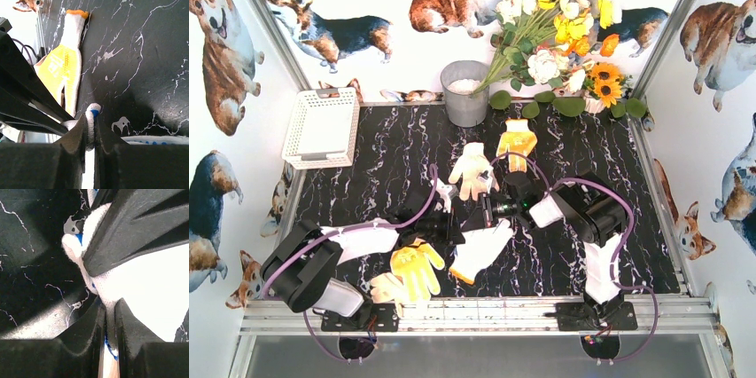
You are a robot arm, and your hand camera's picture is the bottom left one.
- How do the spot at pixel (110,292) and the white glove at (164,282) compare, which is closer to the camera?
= spot at pixel (110,292)
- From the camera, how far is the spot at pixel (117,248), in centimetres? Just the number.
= 11.9
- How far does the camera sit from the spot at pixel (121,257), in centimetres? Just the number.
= 12.5
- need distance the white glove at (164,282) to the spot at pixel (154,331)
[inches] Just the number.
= 1.6
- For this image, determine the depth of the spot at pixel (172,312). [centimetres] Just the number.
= 20.1
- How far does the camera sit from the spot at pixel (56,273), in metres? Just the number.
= 0.154
